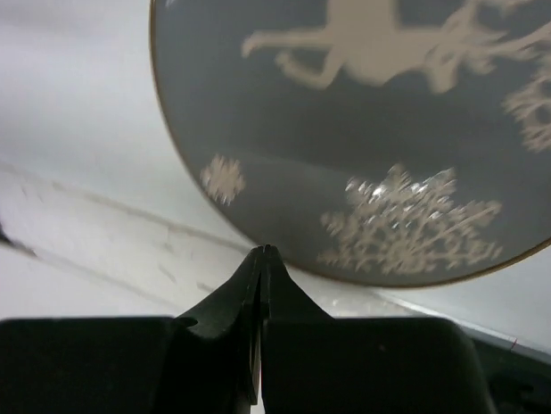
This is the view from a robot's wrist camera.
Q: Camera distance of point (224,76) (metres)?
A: about 0.195 m
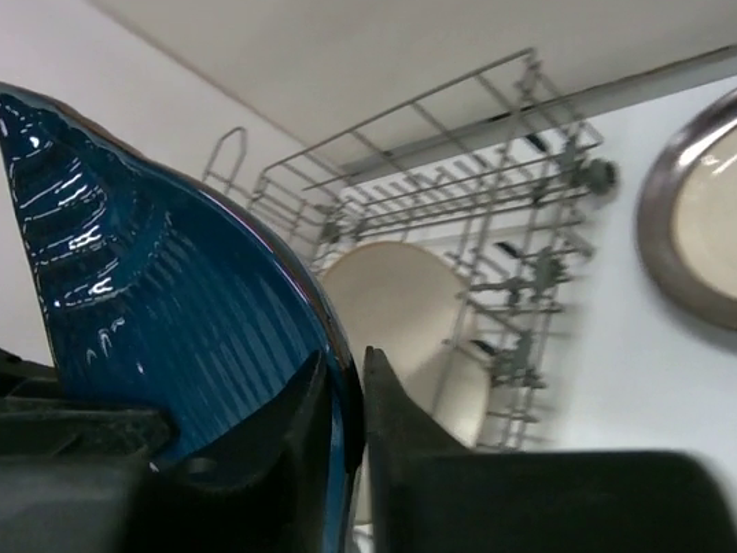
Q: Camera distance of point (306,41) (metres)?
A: about 0.683 m
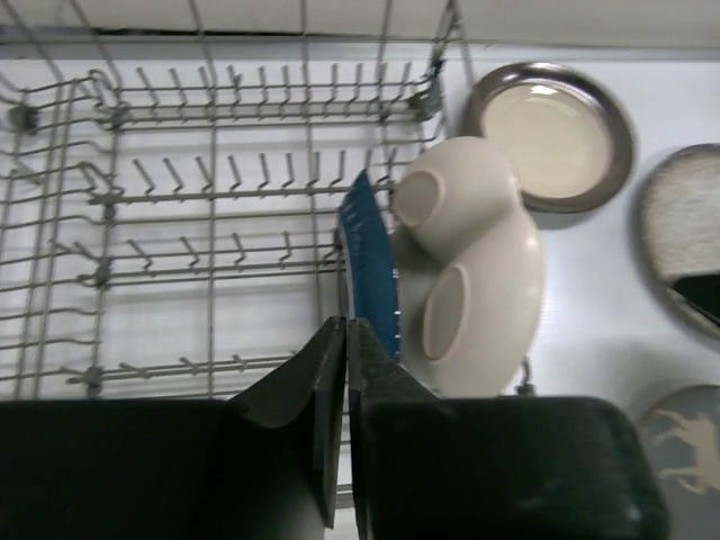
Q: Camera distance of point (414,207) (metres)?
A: about 0.353 m
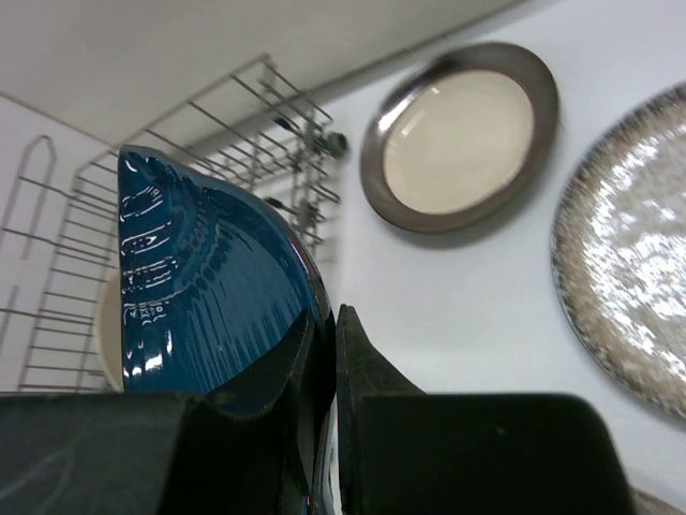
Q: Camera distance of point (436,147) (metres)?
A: about 0.477 m
